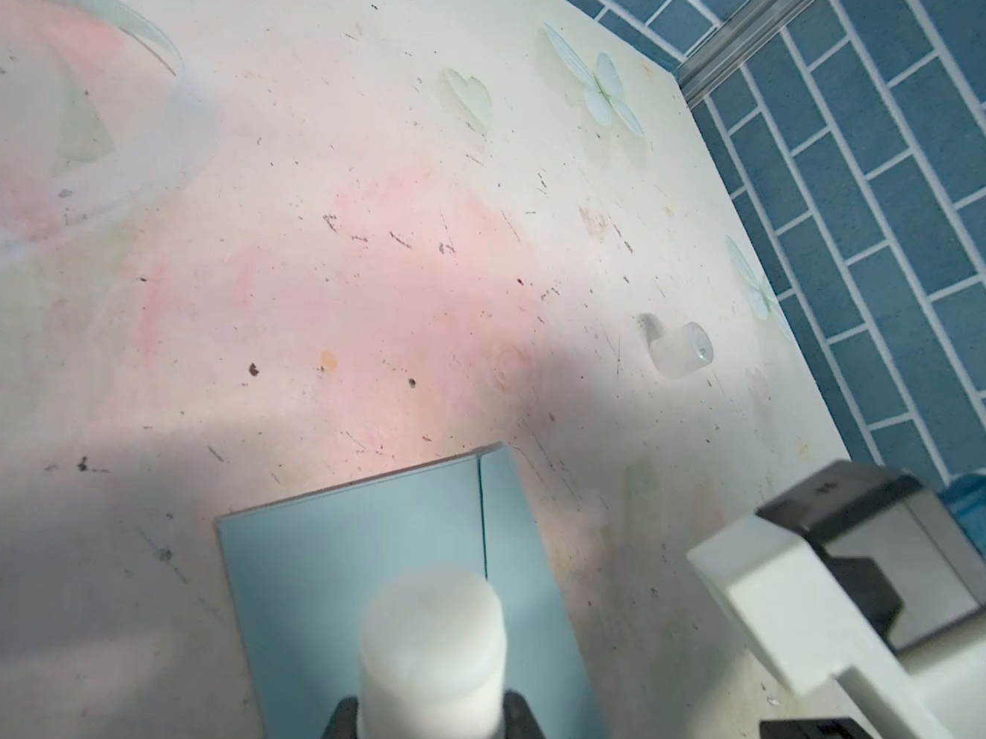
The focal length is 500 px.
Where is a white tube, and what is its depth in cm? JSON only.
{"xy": [433, 620], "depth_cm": 7.4}
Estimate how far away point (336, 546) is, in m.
0.15
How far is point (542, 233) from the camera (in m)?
0.28
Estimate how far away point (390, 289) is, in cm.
19.3
